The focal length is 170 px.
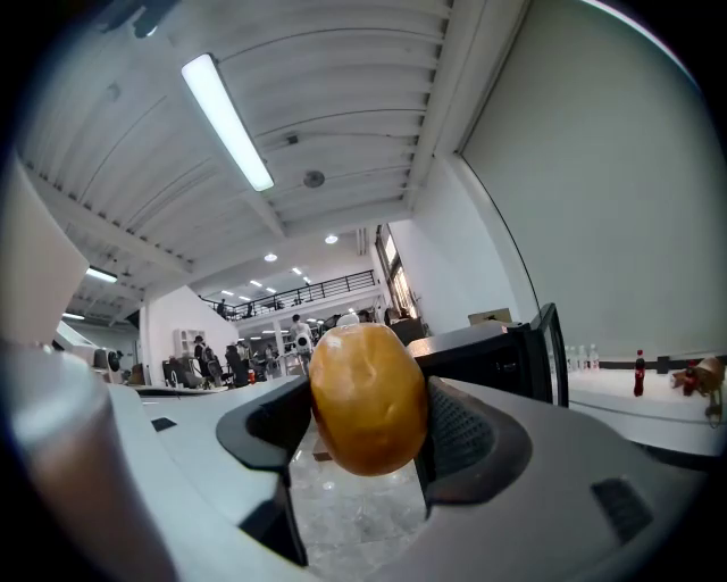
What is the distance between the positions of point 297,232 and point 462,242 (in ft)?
7.543

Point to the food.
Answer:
(366, 398)

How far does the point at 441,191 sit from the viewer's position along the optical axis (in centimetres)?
178.7

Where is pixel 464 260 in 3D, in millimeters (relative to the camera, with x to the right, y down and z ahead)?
(1076, -347, 1745)

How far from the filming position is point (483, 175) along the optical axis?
135.3 centimetres

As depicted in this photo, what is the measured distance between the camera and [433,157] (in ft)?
5.564

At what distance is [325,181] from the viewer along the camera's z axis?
1969mm

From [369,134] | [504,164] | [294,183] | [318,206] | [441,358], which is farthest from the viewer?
[318,206]

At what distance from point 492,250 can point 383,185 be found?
1.834 m

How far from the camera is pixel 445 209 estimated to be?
5.956 ft

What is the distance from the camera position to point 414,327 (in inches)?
100.53

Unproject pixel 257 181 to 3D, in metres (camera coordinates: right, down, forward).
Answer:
(-0.987, -0.999, 1.236)

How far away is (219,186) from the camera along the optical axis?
1346 mm

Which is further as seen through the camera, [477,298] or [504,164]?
[477,298]

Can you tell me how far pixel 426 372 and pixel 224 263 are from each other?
3260 millimetres

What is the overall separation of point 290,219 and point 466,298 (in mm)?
2711

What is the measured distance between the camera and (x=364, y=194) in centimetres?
242.8

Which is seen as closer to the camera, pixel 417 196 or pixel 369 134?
pixel 369 134
